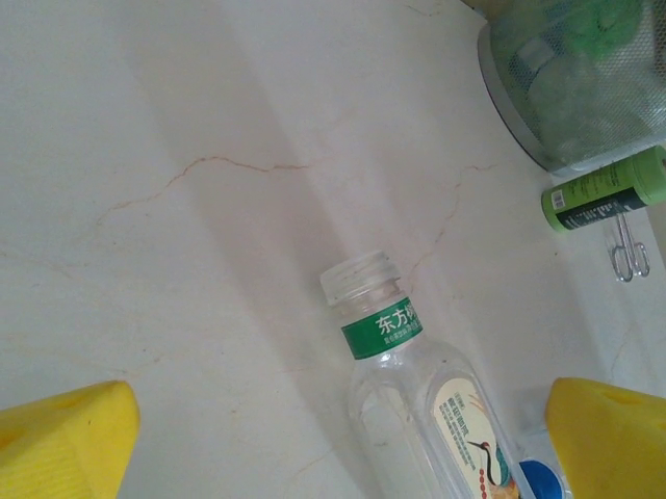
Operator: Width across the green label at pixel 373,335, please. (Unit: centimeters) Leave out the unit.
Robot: 1.7
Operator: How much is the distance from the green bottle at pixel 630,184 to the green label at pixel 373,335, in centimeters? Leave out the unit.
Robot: 31.6
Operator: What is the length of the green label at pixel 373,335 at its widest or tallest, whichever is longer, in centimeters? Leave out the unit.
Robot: 3.7
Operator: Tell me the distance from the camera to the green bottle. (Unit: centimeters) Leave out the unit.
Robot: 36.6
